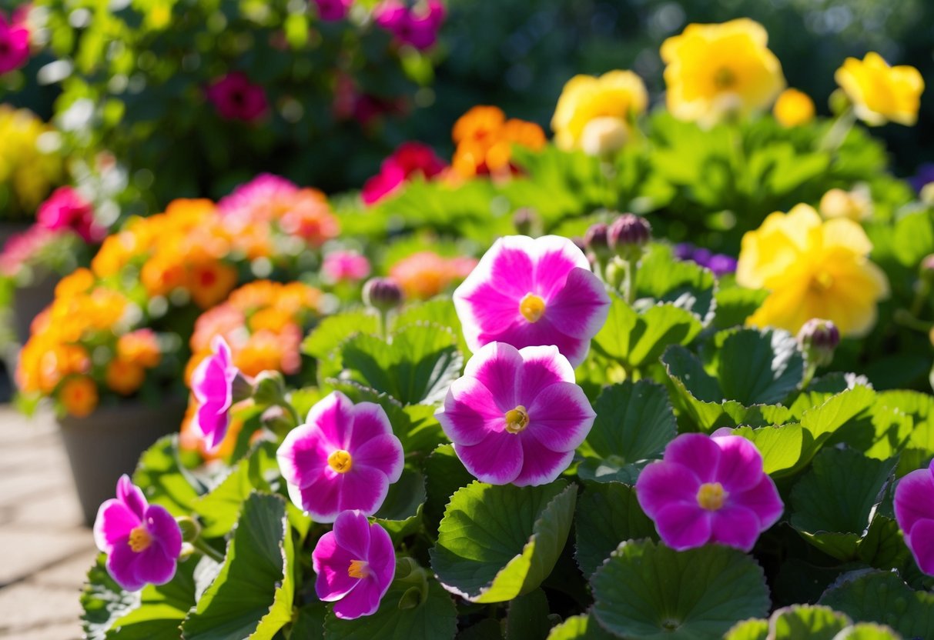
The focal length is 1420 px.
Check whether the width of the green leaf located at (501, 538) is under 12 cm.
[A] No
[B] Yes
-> B
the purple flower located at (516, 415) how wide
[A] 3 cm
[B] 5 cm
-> B
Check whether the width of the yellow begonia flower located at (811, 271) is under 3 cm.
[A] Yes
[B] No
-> B
